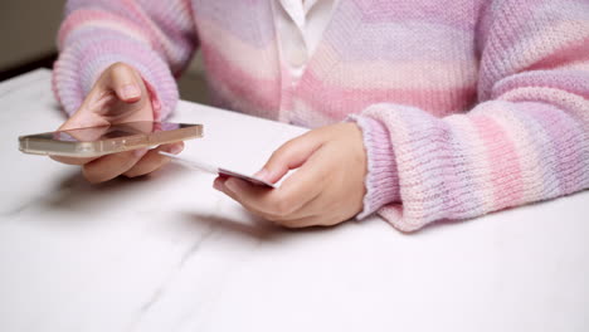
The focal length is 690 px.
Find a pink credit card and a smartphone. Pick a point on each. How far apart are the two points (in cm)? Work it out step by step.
Pink credit card: at (215, 170), depth ≈ 47.2 cm
Smartphone: at (107, 138), depth ≈ 48.1 cm
Offset across the image ≈ 8.0 cm
Depth offset = 48.1 − 47.2 = 0.9 cm
Total distance = √(offset across the image² + depth offset²) = √(8.0² + 0.9²) = 8.1 cm
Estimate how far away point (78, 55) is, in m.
0.70
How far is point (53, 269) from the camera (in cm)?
48.1
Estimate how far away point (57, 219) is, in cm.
53.2
